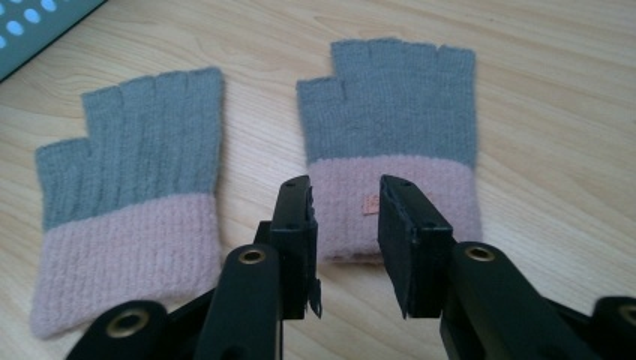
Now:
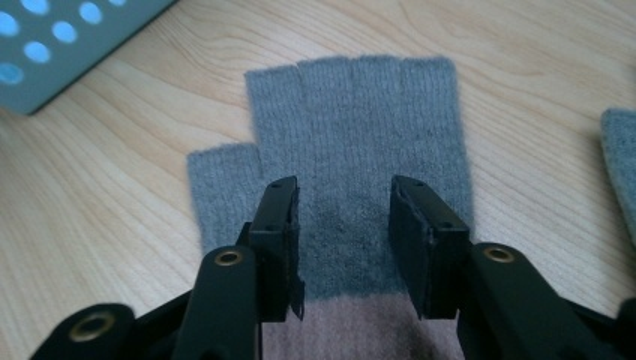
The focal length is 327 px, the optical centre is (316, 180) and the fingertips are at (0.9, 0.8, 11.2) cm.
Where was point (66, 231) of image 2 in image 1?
out of view
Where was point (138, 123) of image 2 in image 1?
[4, 141]
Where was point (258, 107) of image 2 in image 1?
[89, 114]
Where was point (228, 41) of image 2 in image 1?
[75, 77]
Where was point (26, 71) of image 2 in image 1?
out of view
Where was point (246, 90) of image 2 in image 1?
[82, 106]
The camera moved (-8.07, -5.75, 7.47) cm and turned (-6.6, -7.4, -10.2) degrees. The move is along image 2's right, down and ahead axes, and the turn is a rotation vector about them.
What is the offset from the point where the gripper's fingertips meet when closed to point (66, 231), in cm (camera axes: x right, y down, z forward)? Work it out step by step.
Match in image 1: out of view, so can't triangulate
Depth by eye: about 13.4 cm
Right of the camera: about -10.4 cm
Down from the camera: about 2.1 cm
From the fingertips = (right, down, depth) - fingertips = (-10.4, 2.1, 13.4) - (0.9, 0.8, 11.2) = (-11.3, 1.3, 2.2) cm
Would the fingertips close on that exact spot? no
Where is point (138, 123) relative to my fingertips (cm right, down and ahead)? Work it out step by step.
Match in image 1: (4, 141)
Lens distortion: small
Without the rotation = (4, 141) rotated by (6.6, 7.4, 10.2) degrees = (82, 61)
Parallax in y = 61 - 123 = -62 px
Pixels from centre = 61 - 180 = -119 px
Depth = (focal length * move down - pixels from centre * move ahead) / parallax = (327 * (-5.75) - (-119) * 7.47) / (-62) = (-1880.25 - (-888.93)) / (-62) = -991.32 / (-62) = 16.0 cm
Right of the camera = (x - centre x) * depth / focal length = (138 - 316) * 16.0 / 327 = -8.7 cm
Down from the camera = (y - centre y) * depth / focal length = (123 - 180) * 16.0 / 327 = -2.8 cm
From the fingertips = (right, down, depth) - fingertips = (-8.7, -2.8, 16.0) - (0.9, 0.8, 11.2) = (-9.6, -3.6, 4.8) cm
Would the fingertips close on that exact spot? no
